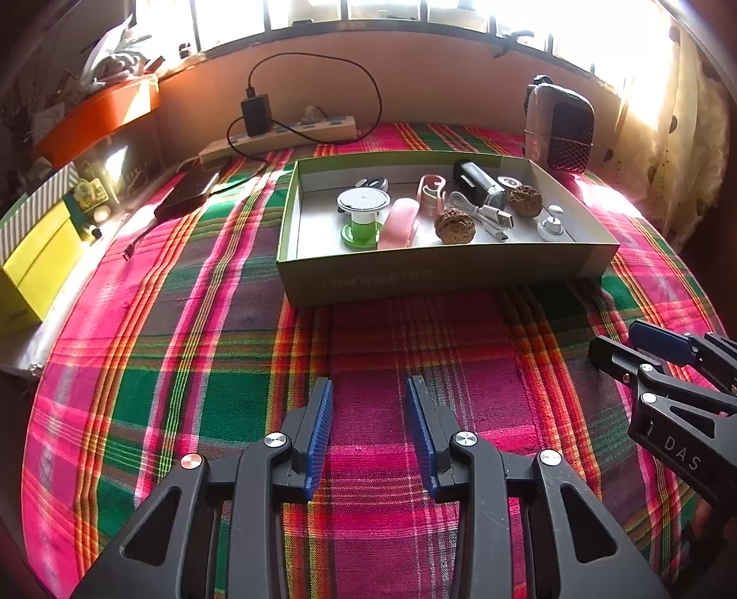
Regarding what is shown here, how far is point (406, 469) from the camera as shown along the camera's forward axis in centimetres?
10.5

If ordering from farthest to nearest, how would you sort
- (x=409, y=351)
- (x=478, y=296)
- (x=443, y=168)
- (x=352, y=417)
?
(x=443, y=168)
(x=478, y=296)
(x=409, y=351)
(x=352, y=417)

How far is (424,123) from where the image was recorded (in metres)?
0.45

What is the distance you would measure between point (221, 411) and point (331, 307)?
0.08 m

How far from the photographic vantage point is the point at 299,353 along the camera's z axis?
142 millimetres

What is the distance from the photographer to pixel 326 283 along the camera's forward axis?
0.478 ft

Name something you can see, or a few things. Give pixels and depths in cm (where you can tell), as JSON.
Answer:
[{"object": "pink clip", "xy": [399, 224], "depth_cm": 17.0}, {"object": "green-based white disc", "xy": [363, 214], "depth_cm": 17.3}, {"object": "shallow box", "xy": [442, 277], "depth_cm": 15.3}, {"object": "white cable", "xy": [488, 214]}]

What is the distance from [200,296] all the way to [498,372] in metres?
0.19

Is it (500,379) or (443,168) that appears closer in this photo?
(500,379)

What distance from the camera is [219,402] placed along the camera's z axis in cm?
12.5

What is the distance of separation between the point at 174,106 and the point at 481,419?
658mm

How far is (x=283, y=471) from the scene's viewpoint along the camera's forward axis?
69mm

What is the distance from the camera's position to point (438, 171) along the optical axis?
0.798ft

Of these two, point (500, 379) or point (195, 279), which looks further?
point (195, 279)

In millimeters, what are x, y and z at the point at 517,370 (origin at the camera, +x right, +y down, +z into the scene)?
(77, 30, 130)

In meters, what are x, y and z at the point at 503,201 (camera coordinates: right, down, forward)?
(0.110, -0.092, 0.201)

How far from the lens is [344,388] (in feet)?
0.42

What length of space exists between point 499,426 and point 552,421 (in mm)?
30
